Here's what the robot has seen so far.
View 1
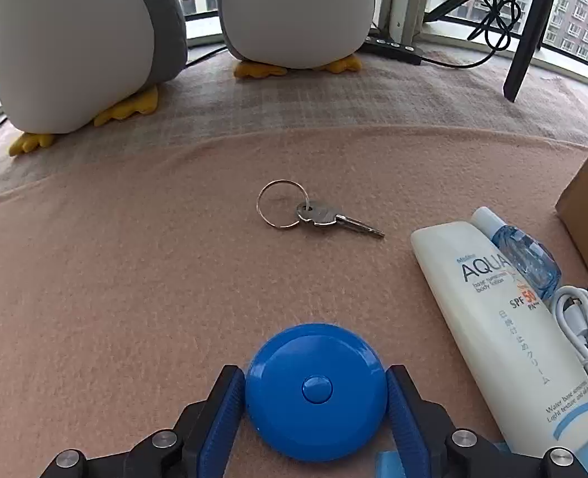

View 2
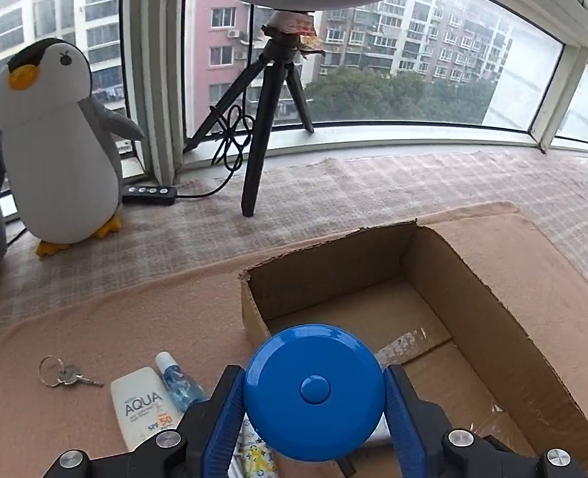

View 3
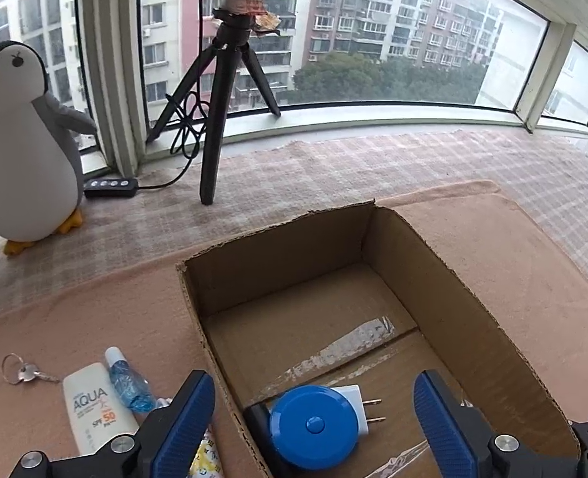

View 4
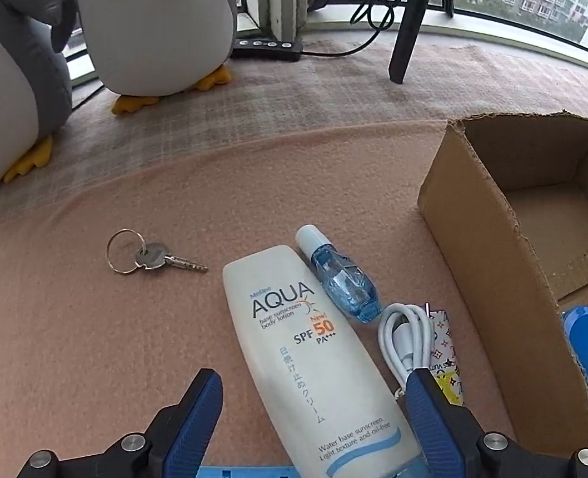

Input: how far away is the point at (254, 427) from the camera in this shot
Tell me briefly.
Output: Around 13.0 centimetres.
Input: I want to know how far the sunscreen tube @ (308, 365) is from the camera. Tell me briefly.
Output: Its depth is about 11.9 centimetres.
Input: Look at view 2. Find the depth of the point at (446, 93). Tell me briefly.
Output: It's roughly 56.0 centimetres from the lens.
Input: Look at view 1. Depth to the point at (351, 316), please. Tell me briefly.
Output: Its depth is about 13.3 centimetres.
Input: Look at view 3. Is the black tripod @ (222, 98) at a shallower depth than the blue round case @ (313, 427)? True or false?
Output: false
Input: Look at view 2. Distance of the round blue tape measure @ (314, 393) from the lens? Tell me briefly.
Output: It's about 10.0 centimetres away.
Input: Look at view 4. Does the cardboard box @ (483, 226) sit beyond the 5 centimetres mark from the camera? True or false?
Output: true
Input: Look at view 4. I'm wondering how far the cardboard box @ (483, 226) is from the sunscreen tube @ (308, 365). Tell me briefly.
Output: About 9.1 centimetres apart.
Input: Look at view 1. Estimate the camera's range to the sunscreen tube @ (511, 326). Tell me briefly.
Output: I'd estimate 10.1 centimetres.
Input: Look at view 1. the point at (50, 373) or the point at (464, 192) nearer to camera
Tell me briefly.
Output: That's the point at (50, 373).
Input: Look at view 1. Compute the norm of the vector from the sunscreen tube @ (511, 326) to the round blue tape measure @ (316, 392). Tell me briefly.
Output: 7.3 centimetres
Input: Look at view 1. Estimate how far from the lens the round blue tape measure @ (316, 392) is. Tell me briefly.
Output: 10.2 centimetres from the camera.
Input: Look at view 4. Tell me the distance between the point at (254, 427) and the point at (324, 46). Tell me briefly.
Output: That's roughly 31.9 centimetres.
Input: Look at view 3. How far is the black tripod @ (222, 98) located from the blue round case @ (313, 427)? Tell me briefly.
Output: It's about 29.2 centimetres.
